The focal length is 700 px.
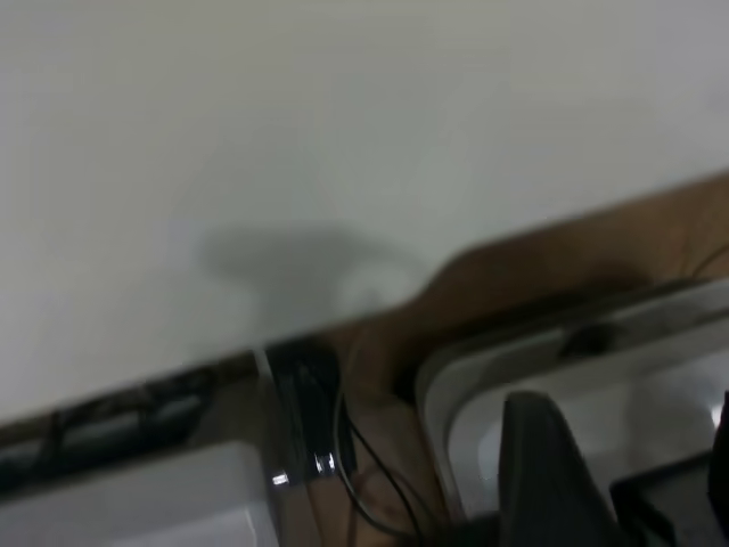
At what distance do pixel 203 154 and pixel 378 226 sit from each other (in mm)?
122

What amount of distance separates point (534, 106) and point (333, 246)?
161mm

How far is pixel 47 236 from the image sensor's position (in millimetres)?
446

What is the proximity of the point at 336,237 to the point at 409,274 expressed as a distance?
0.178 ft

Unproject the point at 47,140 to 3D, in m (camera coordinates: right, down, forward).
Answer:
(-0.204, -0.089, 0.442)

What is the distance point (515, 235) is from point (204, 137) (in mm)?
213

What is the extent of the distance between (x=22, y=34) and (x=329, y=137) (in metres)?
0.199

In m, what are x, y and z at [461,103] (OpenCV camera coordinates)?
(0.059, -0.117, 0.457)

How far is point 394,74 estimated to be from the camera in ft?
1.485

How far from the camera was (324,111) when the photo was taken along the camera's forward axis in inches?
17.78

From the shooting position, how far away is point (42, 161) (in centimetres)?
44.2

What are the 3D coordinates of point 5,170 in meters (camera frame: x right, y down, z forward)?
(-0.230, -0.070, 0.441)

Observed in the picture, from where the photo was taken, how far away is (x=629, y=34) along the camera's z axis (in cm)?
46.0

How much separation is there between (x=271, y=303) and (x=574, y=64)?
253mm

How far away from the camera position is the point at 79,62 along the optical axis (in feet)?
1.441

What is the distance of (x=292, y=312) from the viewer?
46.1 cm

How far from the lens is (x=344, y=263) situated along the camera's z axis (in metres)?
0.460

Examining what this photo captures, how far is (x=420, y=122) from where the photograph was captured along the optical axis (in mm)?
456
